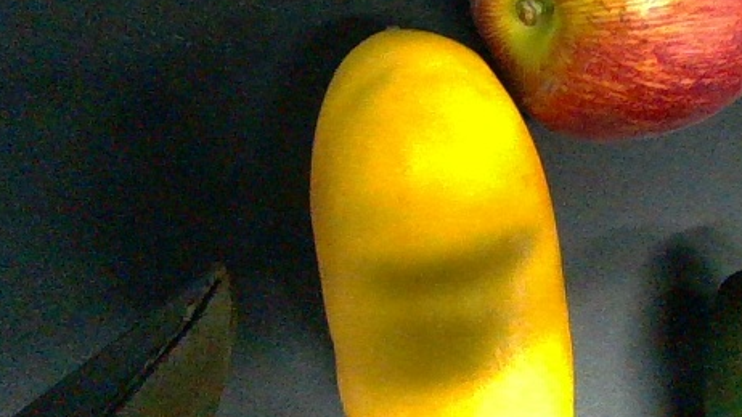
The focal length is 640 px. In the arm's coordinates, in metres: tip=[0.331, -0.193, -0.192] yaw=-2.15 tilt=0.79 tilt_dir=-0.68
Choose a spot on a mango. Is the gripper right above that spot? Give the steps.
Mango: pixel (440, 276)
Where the gripper would land: (462, 284)
Error right in the image ~ -0.005 m
Error up in the image ~ 0.002 m
Image right, in the arm's axes = (cos(yaw), sin(yaw)) = (cos(-2.15), sin(-2.15)) = (-0.547, -0.837)
Image up, in the arm's axes = (-sin(yaw), cos(yaw)) = (0.837, -0.547)
Move = error right * image right + error up * image up = -0.005 * (-0.547, -0.837) + 0.002 * (0.837, -0.547) = (0.004, 0.003) m
Target = tip + move = (0.331, -0.193) + (0.004, 0.003) = (0.335, -0.190) m
Distance to move = sqrt(0.004**2 + 0.003**2) = 0.005 m
Lined up (within 0.02 m)? 0.005 < 0.02, so yes
